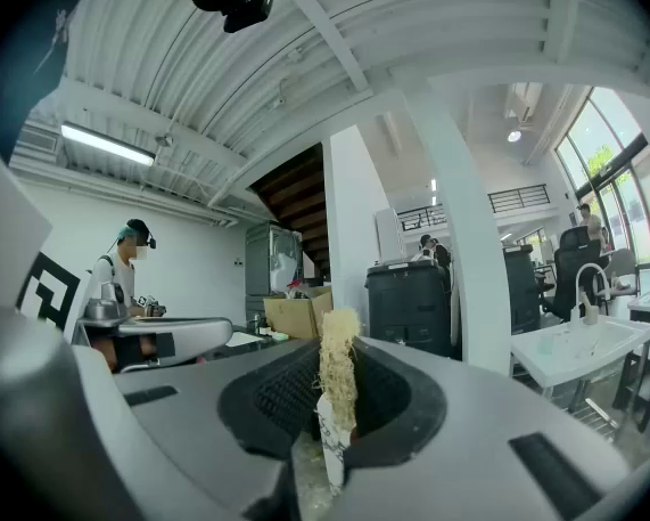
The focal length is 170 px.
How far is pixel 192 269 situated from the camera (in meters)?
2.711

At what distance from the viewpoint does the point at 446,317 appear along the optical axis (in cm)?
98.2

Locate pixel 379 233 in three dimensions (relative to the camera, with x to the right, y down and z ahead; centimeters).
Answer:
(75.6, -37.6, 228.8)

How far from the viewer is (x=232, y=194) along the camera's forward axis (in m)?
2.377

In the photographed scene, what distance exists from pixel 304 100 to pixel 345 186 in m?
0.942

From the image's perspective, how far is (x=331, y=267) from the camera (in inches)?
52.30

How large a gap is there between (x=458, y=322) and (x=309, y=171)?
89.50 inches

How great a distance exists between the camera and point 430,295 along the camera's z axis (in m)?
0.996

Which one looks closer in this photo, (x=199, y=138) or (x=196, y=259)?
(x=199, y=138)

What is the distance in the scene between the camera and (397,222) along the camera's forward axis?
7.600 ft

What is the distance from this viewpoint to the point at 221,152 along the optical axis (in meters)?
1.694

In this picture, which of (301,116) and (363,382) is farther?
(301,116)

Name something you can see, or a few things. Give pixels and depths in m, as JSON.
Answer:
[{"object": "scrubber", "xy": [337, 381], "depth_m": 0.094}]

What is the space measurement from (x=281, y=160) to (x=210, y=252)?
2.347 metres

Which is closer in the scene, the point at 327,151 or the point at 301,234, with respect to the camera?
the point at 327,151

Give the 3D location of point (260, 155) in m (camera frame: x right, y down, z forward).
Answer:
(-0.746, -1.172, 1.698)

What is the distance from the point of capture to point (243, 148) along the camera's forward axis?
5.905 feet

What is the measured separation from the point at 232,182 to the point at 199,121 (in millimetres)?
899
